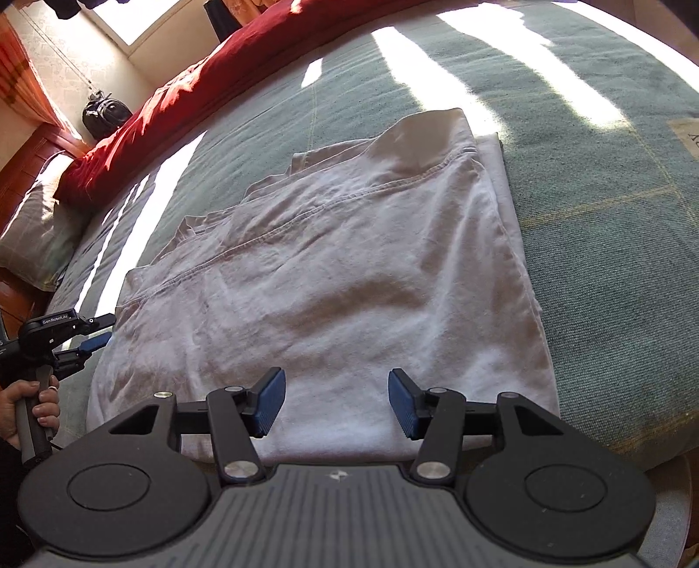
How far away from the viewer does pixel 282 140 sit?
0.376m

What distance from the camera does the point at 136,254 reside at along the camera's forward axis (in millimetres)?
469

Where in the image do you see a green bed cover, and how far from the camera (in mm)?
(612, 219), 142 mm

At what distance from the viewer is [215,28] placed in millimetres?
1208

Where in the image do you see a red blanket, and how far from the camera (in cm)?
(219, 79), 63.3 cm

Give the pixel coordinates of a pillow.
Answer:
(39, 232)

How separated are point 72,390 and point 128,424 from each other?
510mm

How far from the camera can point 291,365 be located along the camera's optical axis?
19.4 centimetres

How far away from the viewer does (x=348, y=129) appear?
1.008 feet

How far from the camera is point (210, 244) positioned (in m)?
0.314

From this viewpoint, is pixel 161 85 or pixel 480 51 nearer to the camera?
pixel 480 51

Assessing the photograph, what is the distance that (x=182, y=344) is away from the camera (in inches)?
10.34

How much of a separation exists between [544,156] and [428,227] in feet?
0.373

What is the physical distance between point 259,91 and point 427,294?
63.3cm

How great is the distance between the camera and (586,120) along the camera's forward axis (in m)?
0.178

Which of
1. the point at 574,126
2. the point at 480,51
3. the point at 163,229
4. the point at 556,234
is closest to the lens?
the point at 556,234

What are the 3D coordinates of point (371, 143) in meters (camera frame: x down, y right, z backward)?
(-0.127, 0.028, -0.251)

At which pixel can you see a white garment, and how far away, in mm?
[350, 271], 200 mm

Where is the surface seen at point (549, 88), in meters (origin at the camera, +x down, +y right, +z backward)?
(-0.196, 0.200, -0.212)

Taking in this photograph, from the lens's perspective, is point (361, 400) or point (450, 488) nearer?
point (450, 488)

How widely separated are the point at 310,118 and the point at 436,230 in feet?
0.947

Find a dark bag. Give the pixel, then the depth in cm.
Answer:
[105,114], 129.7 cm
